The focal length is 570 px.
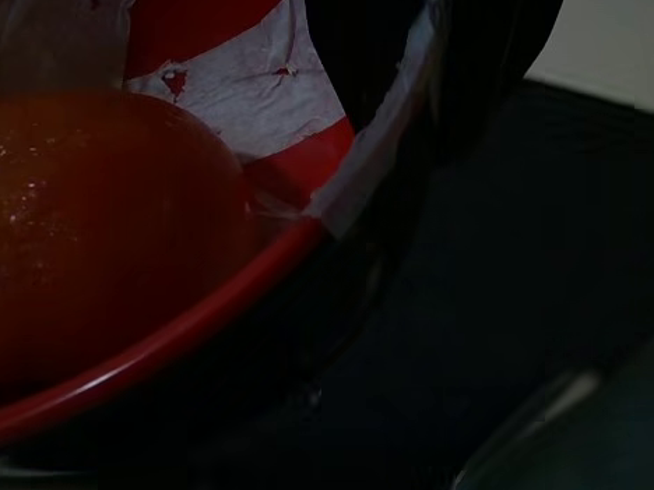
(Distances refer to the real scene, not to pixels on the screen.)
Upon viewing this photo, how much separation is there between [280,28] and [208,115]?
2.7 centimetres

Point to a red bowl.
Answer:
(220,292)

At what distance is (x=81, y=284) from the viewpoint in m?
0.093

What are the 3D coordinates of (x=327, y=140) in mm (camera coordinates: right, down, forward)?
(0, -22, 120)

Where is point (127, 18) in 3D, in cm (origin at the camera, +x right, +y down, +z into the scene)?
(-4.8, -5.5, 13.8)

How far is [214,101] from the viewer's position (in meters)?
0.136

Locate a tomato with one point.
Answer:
(64, 236)

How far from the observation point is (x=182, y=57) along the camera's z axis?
13.9 centimetres

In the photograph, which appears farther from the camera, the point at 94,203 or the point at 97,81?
the point at 97,81

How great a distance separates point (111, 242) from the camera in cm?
9.5

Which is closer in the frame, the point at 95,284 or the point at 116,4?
the point at 95,284

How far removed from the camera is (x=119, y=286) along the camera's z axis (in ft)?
0.314

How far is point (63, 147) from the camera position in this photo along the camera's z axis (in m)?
0.099

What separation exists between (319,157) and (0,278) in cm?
6.1

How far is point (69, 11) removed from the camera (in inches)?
5.47

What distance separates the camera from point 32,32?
14.3 cm

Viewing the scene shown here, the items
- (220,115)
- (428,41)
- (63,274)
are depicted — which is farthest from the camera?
(220,115)

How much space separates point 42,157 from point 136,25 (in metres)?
0.057

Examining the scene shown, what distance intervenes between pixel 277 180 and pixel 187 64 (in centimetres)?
4.2
